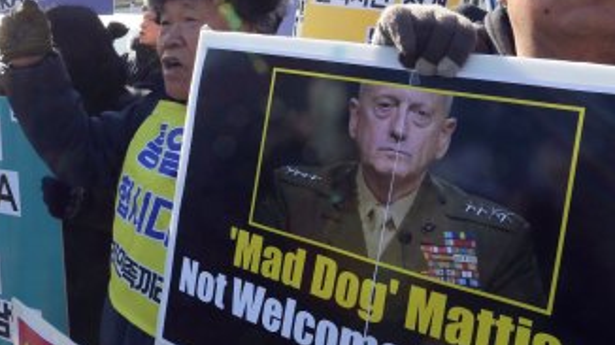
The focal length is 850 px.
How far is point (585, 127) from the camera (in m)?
0.802
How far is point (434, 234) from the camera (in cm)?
87.1
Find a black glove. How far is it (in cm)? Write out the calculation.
Pixel: (427, 36)
Endpoints: (376, 21), (472, 51)
Span in pixels = √((472 - 376)² + (51 - 21)²) = 101 px
Actual span ≈ 10.4 cm
Depth = focal length × actual span / span in pixels = 850 × 10.4 / 101 = 87.5 cm
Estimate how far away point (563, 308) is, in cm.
80.1
